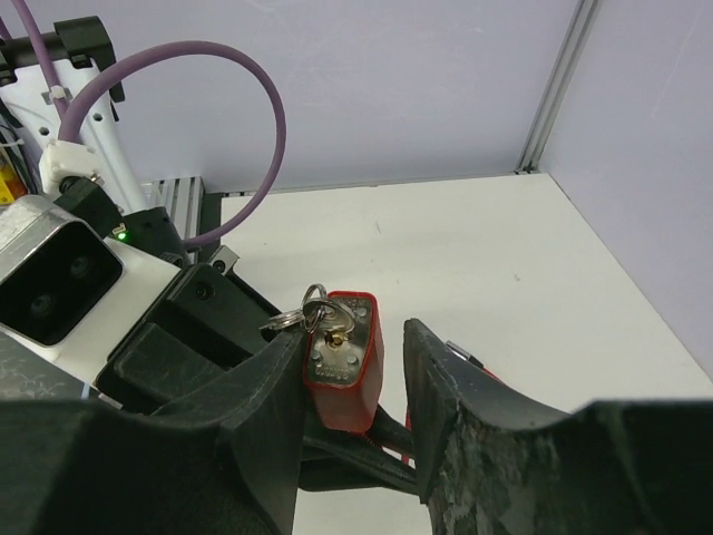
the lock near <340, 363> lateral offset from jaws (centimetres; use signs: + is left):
0.5
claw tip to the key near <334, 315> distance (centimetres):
2.2
